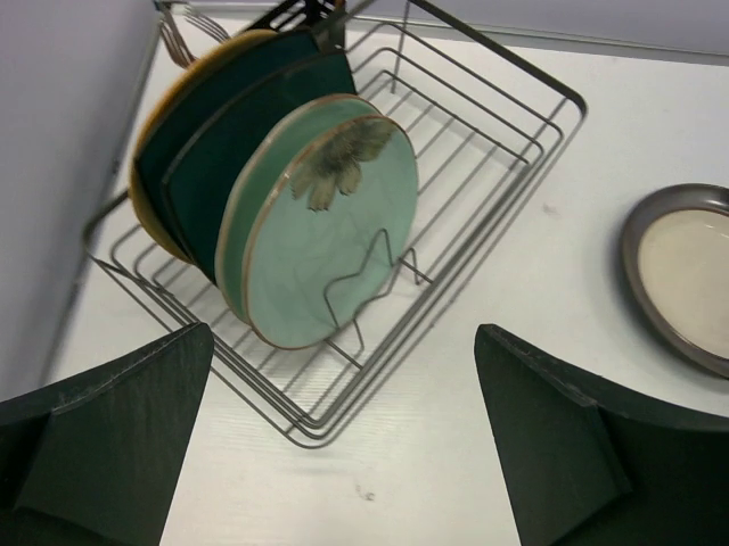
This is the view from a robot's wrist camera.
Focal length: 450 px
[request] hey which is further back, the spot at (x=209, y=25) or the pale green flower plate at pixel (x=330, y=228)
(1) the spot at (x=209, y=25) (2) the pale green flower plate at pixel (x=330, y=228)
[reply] (1)
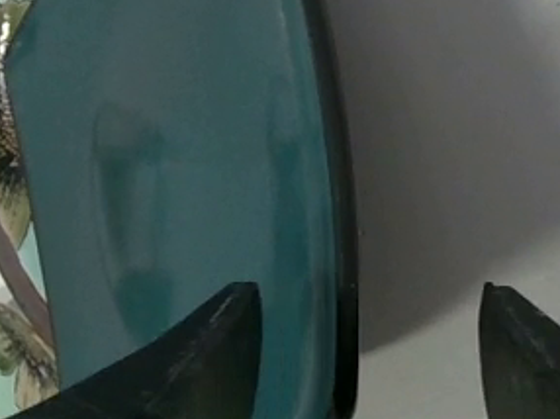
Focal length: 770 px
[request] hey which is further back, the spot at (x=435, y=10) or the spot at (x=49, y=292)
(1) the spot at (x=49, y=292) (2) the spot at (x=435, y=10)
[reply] (1)
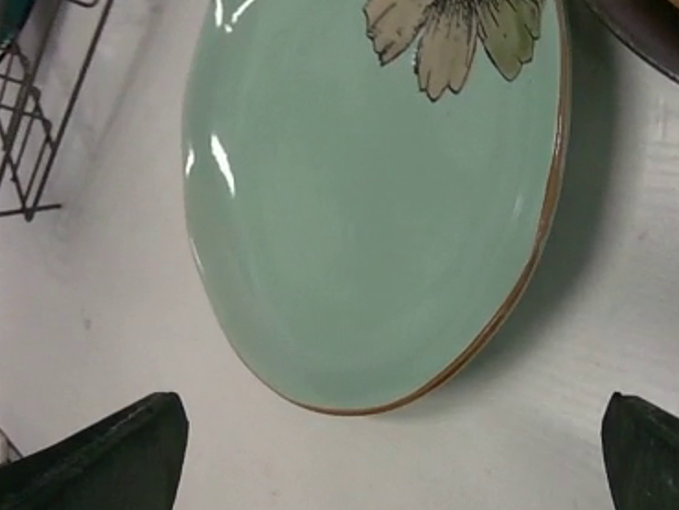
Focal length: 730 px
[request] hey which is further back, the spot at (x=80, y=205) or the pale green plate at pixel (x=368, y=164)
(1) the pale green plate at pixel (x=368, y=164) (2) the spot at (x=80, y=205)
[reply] (2)
